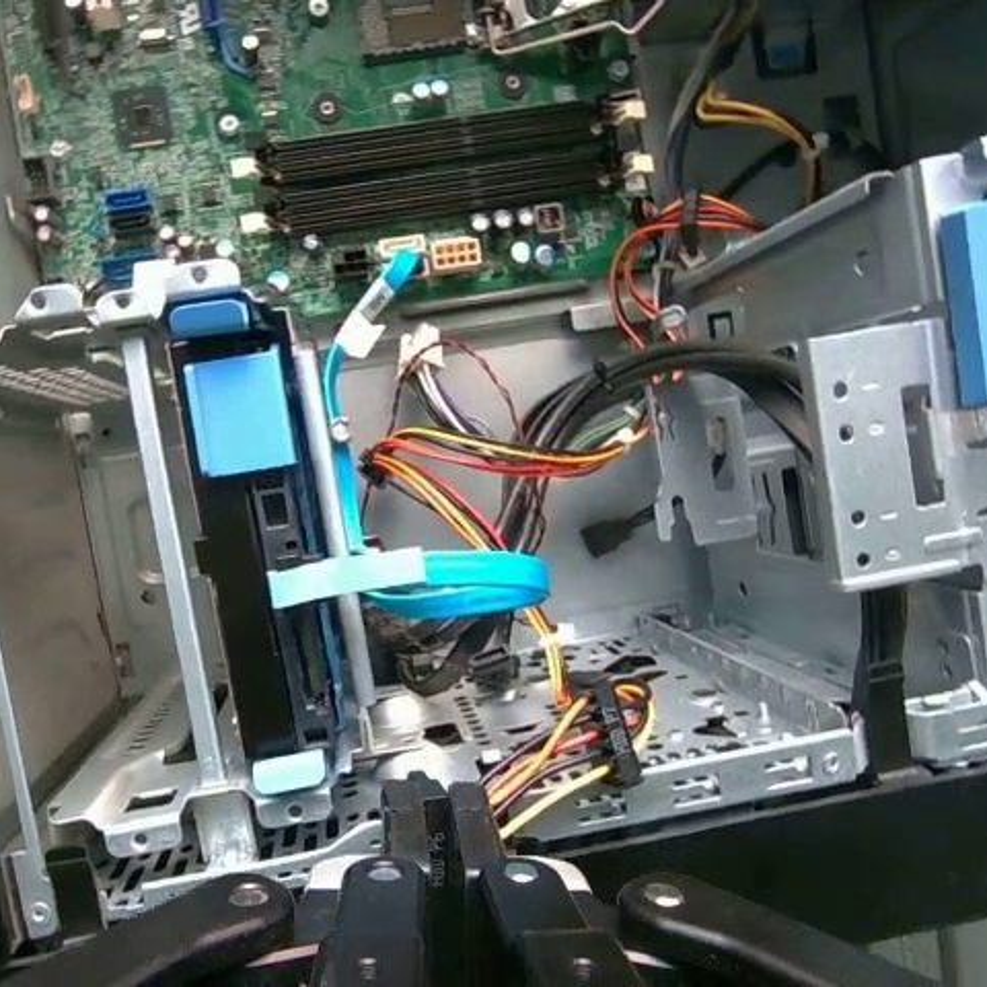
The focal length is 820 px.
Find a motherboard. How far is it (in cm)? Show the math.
Pixel: (295, 138)
Opposite edges: (25, 160), (644, 160)
Apparent span = 644 - 25 = 619 px
Real span ≈ 23.5 cm
Distance = focal length * real span / apparent span = 820 * 23.5 / 619 = 31.1 cm
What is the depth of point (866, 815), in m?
0.180
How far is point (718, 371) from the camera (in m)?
0.267
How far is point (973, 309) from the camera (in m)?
0.181
